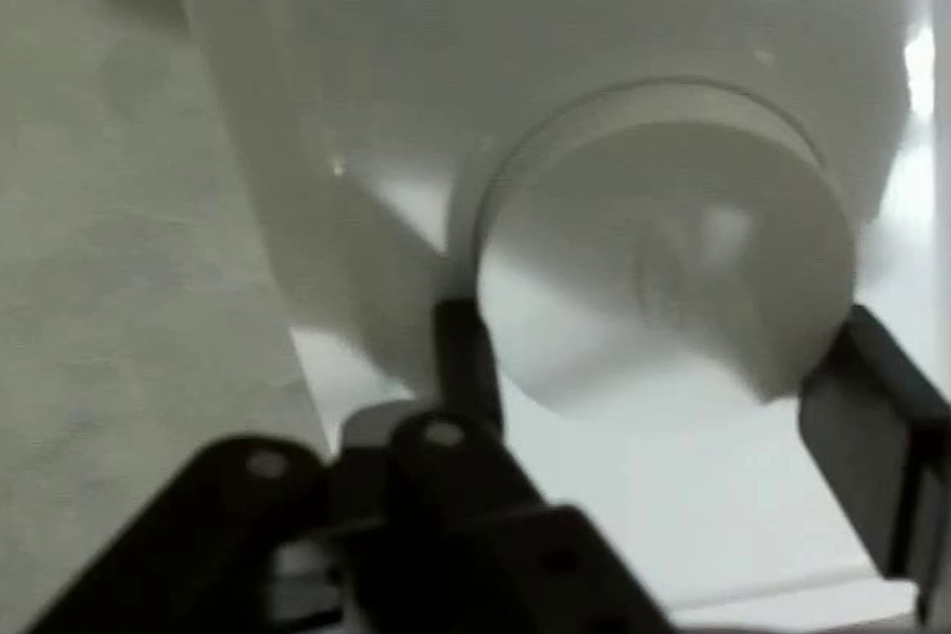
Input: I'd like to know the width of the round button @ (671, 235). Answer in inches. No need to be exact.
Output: The round button @ (671, 235): about 2 inches.
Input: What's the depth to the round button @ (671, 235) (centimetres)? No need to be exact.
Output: The round button @ (671, 235) sits about 15 centimetres away.
